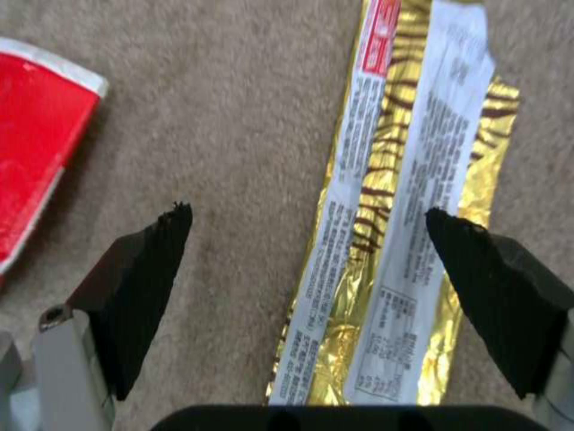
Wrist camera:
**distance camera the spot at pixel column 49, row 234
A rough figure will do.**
6 in.

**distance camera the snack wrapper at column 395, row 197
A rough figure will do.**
5 in.

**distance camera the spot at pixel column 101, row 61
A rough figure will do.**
6 in.

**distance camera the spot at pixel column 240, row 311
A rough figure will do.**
5 in.

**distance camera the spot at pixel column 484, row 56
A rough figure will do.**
5 in.

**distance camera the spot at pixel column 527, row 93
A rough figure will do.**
5 in.

